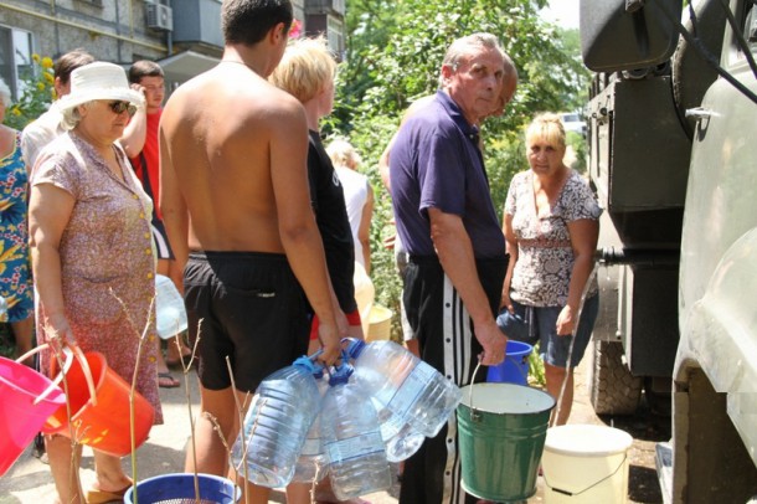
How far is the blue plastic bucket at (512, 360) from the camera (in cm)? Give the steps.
Edges: (512, 340), (506, 383)
Actual size: about 20.1 cm
Apparent size = sqrt((512 - 506)^2 + (383 - 340)^2) = 43 px
Focal length: about 810 px
Depth = focal length * actual size / apparent size = 810 * 20.1 / 43 = 378.6 cm
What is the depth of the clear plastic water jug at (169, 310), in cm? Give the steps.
Edges: (165, 275), (166, 339)
Actual size: about 34.0 cm
Apparent size = sqrt((166 - 165)^2 + (339 - 275)^2) = 64 px
Depth = focal length * actual size / apparent size = 810 * 34.0 / 64 = 430.3 cm
